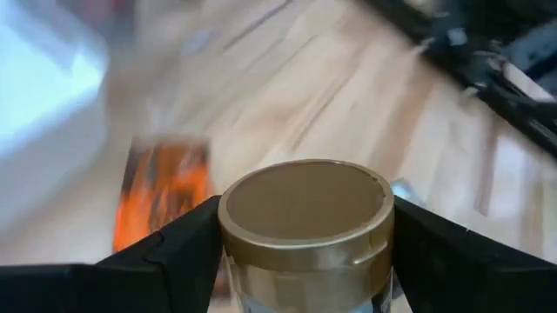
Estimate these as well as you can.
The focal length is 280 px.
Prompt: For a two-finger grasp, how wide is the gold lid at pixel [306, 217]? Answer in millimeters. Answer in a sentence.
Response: Width-wise, the gold lid at pixel [306, 217] comes in at 52 mm.

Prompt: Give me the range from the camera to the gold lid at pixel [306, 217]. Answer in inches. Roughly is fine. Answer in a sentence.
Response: The z-distance from the camera to the gold lid at pixel [306, 217] is 3 in.

